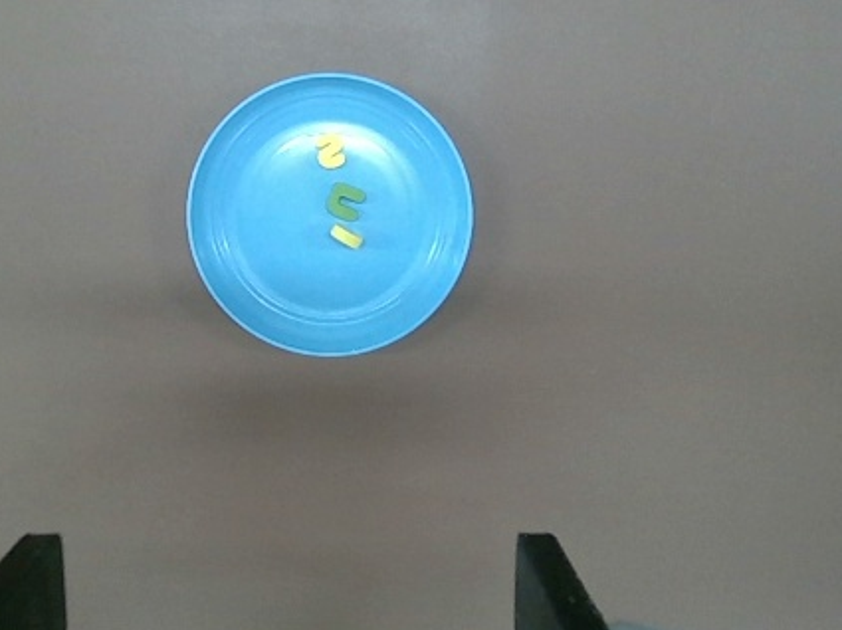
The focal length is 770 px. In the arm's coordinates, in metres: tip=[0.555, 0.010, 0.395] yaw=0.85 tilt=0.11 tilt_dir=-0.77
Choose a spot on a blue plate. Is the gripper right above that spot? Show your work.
Blue plate: pixel (327, 212)
Where the gripper would land: (329, 240)
Error right in the picture ~ -0.002 m
Error up in the picture ~ 0.020 m
Picture right, in the arm's axes = (cos(yaw), sin(yaw)) = (cos(0.85), sin(0.85)) = (0.660, 0.751)
Picture up, in the arm's axes = (-sin(yaw), cos(yaw)) = (-0.751, 0.660)
Move = error right * picture right + error up * picture up = -0.002 * (0.660, 0.751) + 0.020 * (-0.751, 0.660) = (-0.016, 0.012) m
Goal = tip + move = (0.555, 0.010) + (-0.016, 0.012) = (0.539, 0.022) m
Distance to move = sqrt((-0.016)**2 + 0.012**2) = 0.02000 m
Lined up (within 0.02 m)? 0.02000 >= 0.02, so no
